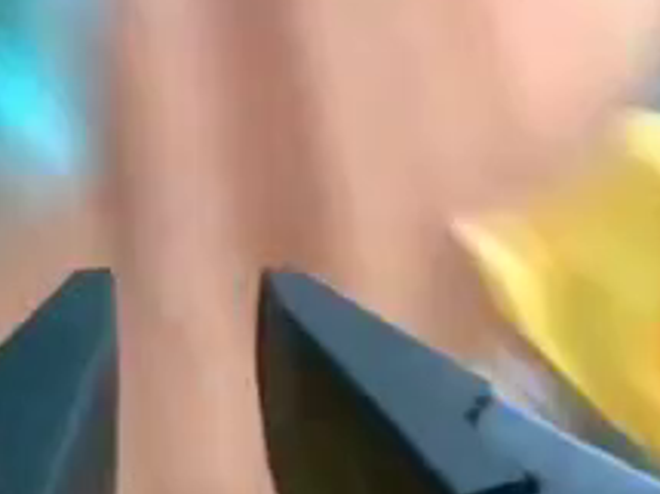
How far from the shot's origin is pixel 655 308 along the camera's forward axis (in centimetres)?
36.7

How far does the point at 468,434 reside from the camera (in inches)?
2.90

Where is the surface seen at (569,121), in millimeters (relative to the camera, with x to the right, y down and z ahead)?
(89, -50, 411)

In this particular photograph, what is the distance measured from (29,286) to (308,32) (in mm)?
142

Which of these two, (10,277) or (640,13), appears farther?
(640,13)

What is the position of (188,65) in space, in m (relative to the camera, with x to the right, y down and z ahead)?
(-0.051, -0.066, 0.359)

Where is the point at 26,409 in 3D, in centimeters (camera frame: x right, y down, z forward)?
(-2.2, 1.2, 7.0)

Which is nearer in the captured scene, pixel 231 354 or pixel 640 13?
pixel 231 354

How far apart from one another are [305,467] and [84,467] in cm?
2.4

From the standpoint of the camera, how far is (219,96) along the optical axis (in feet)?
1.185

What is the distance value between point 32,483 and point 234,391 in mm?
287

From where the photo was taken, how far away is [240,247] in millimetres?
354

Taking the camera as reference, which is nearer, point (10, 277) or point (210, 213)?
point (10, 277)

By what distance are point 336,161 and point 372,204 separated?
20 mm

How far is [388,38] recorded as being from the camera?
0.390 m

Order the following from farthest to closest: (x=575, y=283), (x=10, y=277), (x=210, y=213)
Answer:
1. (x=575, y=283)
2. (x=210, y=213)
3. (x=10, y=277)

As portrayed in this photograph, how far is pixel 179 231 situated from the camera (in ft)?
1.140

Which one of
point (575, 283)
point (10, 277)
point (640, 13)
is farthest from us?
point (640, 13)

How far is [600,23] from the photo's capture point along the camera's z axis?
425 millimetres

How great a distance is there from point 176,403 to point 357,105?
0.422 ft

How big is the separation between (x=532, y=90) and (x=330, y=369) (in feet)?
1.118

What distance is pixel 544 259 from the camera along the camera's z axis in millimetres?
388

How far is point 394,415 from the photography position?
0.247ft
